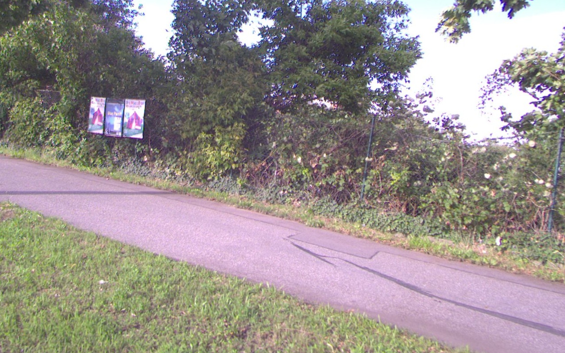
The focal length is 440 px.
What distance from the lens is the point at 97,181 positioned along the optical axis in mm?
8941

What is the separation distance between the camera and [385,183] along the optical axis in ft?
23.5

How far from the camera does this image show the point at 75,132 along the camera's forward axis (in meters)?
10.8

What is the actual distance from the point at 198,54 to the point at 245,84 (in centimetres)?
177

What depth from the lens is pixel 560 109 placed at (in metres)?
8.01

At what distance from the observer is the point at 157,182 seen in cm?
928

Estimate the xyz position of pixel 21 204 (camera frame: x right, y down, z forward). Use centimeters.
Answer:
(-392, 41, 630)

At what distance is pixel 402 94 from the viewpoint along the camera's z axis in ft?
33.5

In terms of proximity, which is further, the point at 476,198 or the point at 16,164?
the point at 16,164

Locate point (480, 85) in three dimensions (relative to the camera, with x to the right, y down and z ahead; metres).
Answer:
(3.91, -1.74, 9.06)

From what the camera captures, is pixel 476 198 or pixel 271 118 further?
pixel 271 118

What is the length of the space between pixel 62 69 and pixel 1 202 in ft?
21.2

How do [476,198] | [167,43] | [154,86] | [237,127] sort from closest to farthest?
[476,198] → [237,127] → [167,43] → [154,86]

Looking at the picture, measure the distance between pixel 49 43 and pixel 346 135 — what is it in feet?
28.3

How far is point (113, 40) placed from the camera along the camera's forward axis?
1027 centimetres

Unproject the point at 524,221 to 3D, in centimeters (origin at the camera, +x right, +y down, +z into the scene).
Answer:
(372, 66, 724)

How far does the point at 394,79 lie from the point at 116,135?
6.51 meters

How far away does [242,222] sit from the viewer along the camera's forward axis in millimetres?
6898

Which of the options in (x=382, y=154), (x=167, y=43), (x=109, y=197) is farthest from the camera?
(x=167, y=43)

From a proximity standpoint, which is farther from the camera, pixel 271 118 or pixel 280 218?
pixel 271 118

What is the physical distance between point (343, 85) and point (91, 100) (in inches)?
244

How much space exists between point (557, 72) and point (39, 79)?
1314 centimetres

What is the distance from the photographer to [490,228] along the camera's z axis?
22.8 feet
